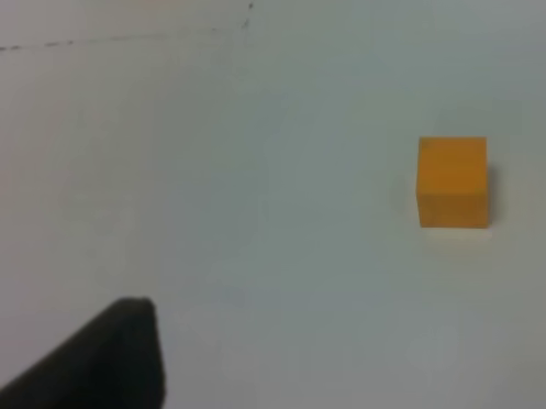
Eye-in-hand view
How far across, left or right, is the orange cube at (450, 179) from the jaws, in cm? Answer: Right 6cm.
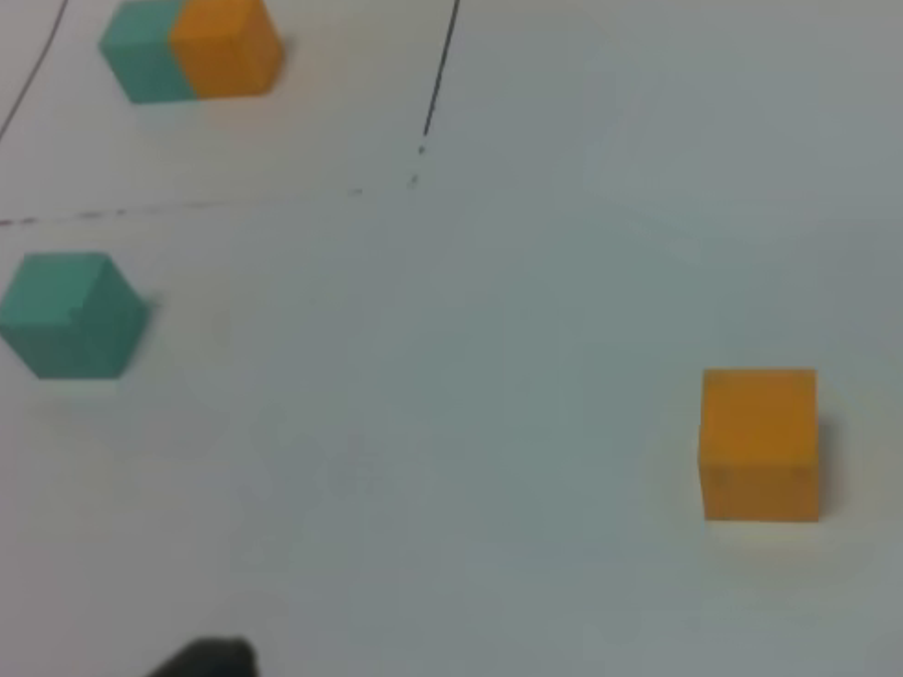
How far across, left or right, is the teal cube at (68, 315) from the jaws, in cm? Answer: Left 21cm.
